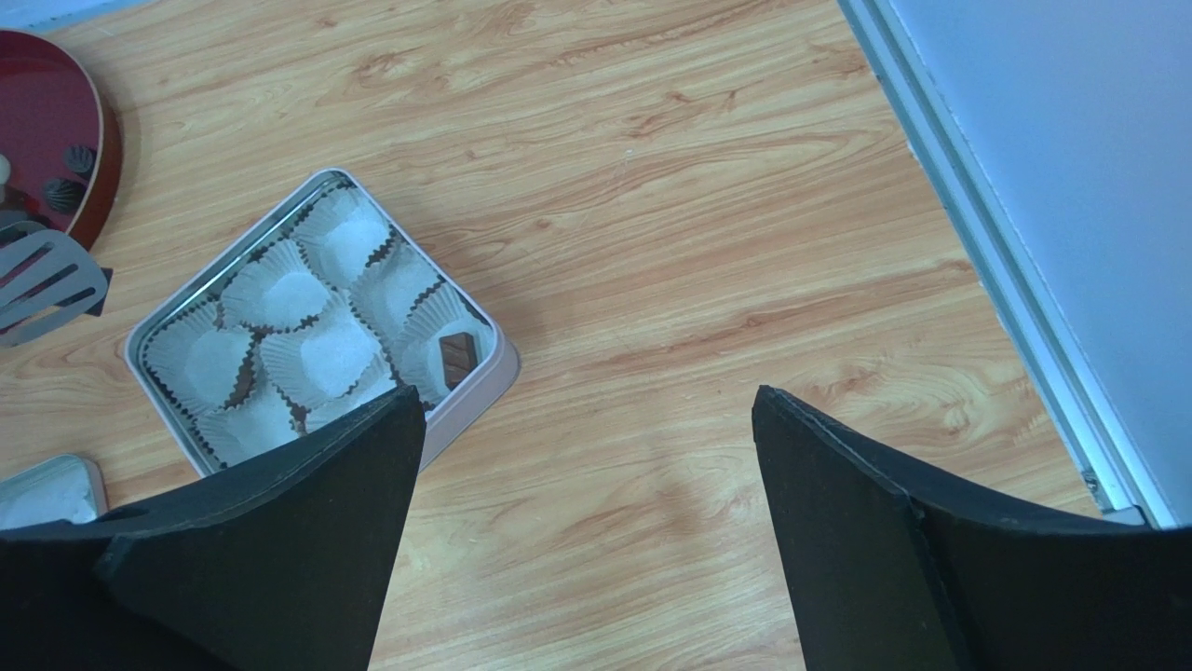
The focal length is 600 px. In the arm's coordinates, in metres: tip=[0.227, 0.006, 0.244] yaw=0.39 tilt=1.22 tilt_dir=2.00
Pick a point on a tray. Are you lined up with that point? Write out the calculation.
Tray: pixel (320, 318)
Going straight down, the gripper lands at: (629, 484)
Gap right in the image ≈ -0.195 m
Gap up in the image ≈ 0.103 m
Image right, in the arm's axes = (cos(yaw), sin(yaw)) = (cos(0.39), sin(0.39)) = (0.925, 0.380)
Image up, in the arm's axes = (-sin(yaw), cos(yaw)) = (-0.380, 0.925)
Move = gap right × image right + gap up × image up = -0.195 × (0.925, 0.380) + 0.103 × (-0.380, 0.925) = (-0.220, 0.021) m
Target = tip + move = (0.227, 0.006) + (-0.220, 0.021) = (0.007, 0.027) m
Distance to move = √((-0.220)² + 0.021²) = 0.221 m
Lined up (within 0.02 m)? 0.221 ≥ 0.02, so no
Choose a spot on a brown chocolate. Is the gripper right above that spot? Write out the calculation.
Brown chocolate: pixel (457, 346)
Going straight down, the gripper lands at: (629, 484)
Gap right in the image ≈ -0.109 m
Gap up in the image ≈ 0.087 m
Image right, in the arm's axes = (cos(yaw), sin(yaw)) = (cos(0.39), sin(0.39)) = (0.925, 0.380)
Image up, in the arm's axes = (-sin(yaw), cos(yaw)) = (-0.380, 0.925)
Move = gap right × image right + gap up × image up = -0.109 × (0.925, 0.380) + 0.087 × (-0.380, 0.925) = (-0.134, 0.039) m
Target = tip + move = (0.227, 0.006) + (-0.134, 0.039) = (0.093, 0.045) m
Distance to move = √((-0.134)² + 0.039²) = 0.140 m
Lined up (within 0.02 m)? 0.140 ≥ 0.02, so no
